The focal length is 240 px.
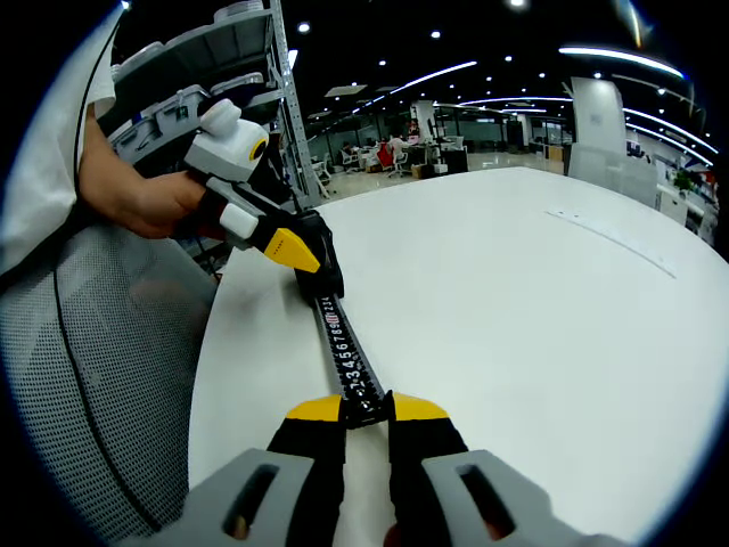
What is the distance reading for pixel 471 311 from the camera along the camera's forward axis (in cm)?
19.3

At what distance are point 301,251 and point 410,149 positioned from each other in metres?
4.892

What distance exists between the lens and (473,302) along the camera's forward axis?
0.660 feet

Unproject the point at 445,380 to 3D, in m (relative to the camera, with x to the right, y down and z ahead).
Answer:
(0.051, 0.065, 0.144)

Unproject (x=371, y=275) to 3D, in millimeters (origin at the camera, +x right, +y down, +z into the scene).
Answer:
(3, -8, 272)

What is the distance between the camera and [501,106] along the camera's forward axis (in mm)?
4545

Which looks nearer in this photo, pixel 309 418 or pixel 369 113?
pixel 309 418

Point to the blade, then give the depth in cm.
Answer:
(345, 354), 15.1 cm

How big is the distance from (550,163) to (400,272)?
6.159 m

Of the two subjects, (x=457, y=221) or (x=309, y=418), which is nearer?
(x=309, y=418)

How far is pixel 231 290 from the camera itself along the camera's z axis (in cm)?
31.1

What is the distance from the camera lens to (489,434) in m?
0.104

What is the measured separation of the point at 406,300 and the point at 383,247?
12.3cm

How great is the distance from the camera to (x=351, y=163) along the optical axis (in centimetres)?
565.8

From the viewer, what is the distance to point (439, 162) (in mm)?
4043

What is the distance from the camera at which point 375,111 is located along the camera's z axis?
5.153m

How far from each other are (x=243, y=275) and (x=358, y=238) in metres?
0.193

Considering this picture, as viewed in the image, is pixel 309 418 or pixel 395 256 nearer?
pixel 309 418
